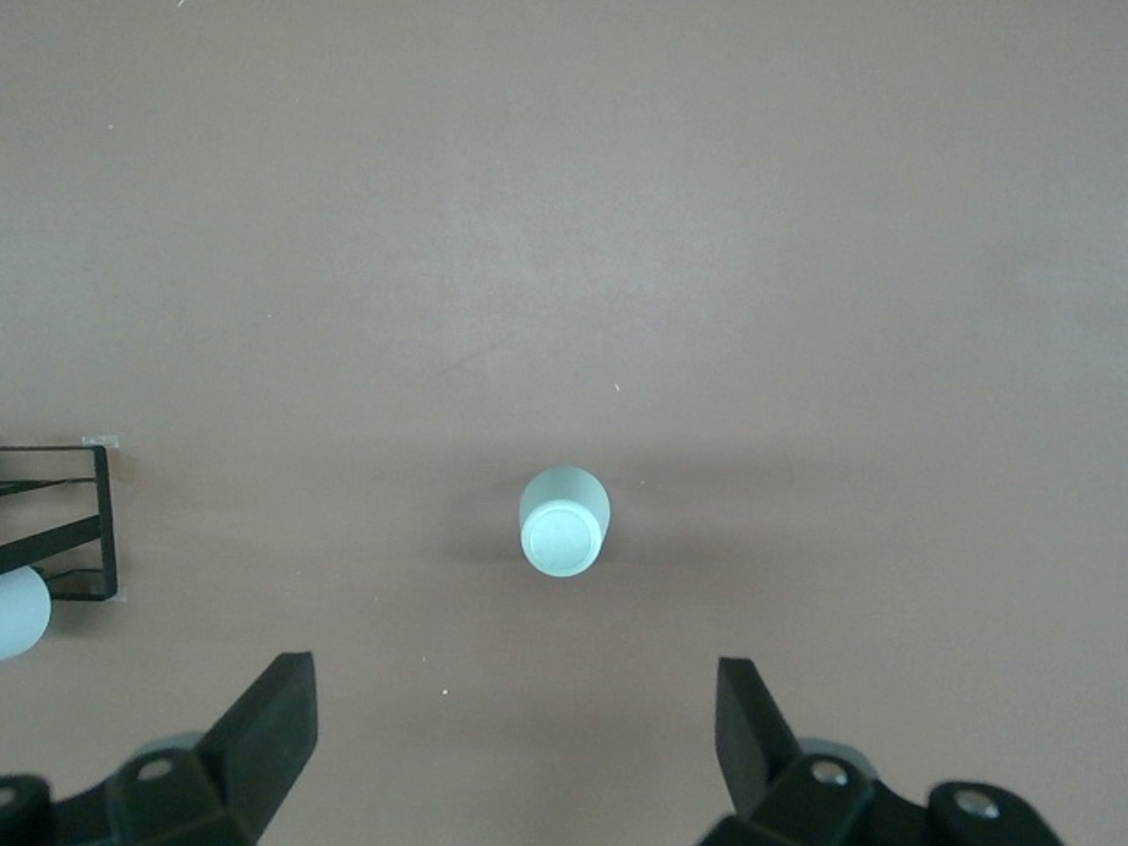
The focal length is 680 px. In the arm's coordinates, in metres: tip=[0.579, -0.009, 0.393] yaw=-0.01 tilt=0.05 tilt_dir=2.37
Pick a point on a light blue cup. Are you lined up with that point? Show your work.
Light blue cup: pixel (566, 503)
Spot straight below the gripper: (567, 458)
Gap right in the image ≈ 0.001 m
Gap up in the image ≈ -0.022 m
Image right, in the arm's axes = (cos(yaw), sin(yaw)) = (cos(-0.01), sin(-0.01)) = (1.000, -0.010)
Image up, in the arm's axes = (-sin(yaw), cos(yaw)) = (0.010, 1.000)
Move = gap right × image right + gap up × image up = 0.001 × (1.000, -0.010) + (-0.022) × (0.010, 1.000) = (0.001, -0.022) m
Target = tip + move = (0.579, -0.009) + (0.001, -0.022) = (0.580, -0.031) m
Length of the move = √(0.001² + (-0.022)²) = 0.022 m
Lined up (within 0.02 m)? 0.022 ≥ 0.02, so no
